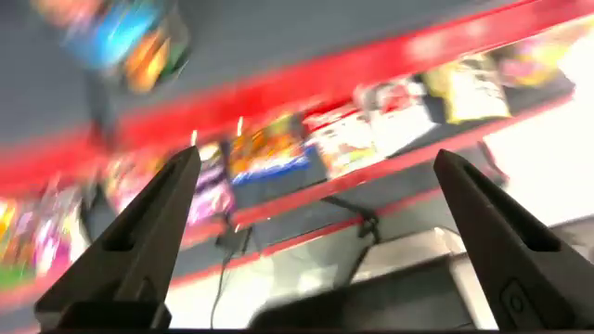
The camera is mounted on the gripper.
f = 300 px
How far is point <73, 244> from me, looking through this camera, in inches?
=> 25.0
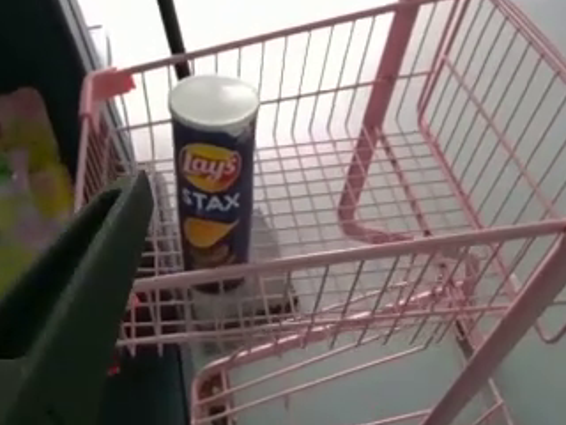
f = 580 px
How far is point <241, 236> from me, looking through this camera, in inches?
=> 20.6
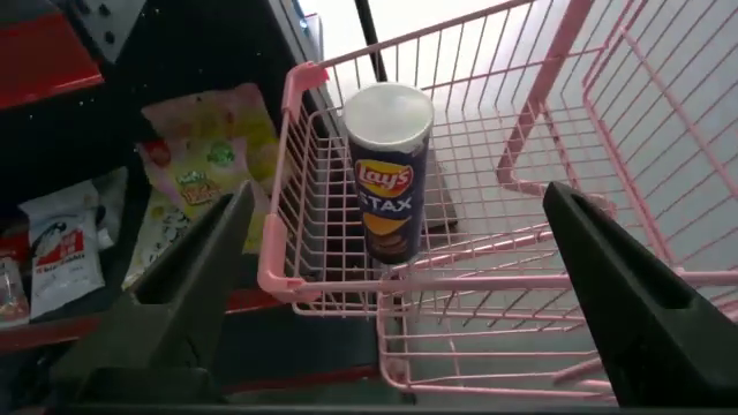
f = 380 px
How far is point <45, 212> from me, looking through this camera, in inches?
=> 27.4
